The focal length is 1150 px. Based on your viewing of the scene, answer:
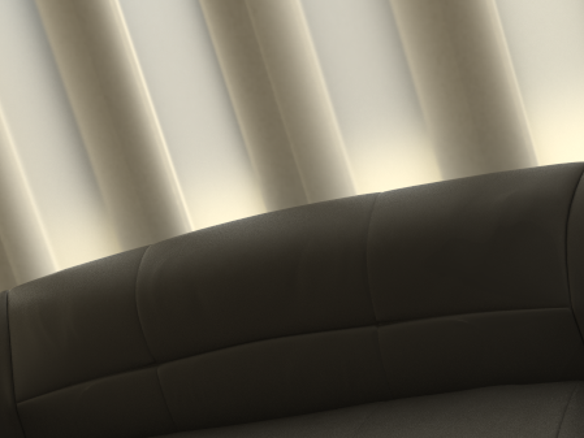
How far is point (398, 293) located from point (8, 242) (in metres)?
1.52

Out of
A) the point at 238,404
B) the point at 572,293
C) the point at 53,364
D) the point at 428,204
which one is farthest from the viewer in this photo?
the point at 53,364

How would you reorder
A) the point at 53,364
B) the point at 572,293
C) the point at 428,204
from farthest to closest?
the point at 53,364 > the point at 428,204 > the point at 572,293

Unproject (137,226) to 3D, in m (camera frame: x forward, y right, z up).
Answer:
(3.66, -0.49, -0.02)

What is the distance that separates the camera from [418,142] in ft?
10.7

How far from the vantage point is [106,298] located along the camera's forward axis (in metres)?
3.31

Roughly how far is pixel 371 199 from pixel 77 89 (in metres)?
1.07

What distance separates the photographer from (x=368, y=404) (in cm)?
295

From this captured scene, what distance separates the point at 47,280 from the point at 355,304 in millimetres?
1059

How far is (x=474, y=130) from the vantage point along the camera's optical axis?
3180 millimetres

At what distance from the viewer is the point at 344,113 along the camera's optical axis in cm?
330

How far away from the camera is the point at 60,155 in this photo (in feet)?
12.1

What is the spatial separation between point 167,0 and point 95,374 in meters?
1.11

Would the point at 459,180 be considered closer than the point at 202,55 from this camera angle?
Yes

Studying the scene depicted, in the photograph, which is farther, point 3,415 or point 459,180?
point 3,415

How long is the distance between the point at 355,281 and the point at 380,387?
29 cm

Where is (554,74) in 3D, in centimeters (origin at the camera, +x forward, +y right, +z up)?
(305, 70, 39)

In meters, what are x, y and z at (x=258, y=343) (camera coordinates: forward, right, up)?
(3.12, -0.09, -0.34)

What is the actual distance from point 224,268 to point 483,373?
76 centimetres

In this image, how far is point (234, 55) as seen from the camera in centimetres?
336

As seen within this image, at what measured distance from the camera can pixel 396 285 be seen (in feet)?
9.61

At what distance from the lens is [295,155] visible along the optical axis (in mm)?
3390

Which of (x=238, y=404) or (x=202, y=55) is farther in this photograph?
(x=202, y=55)
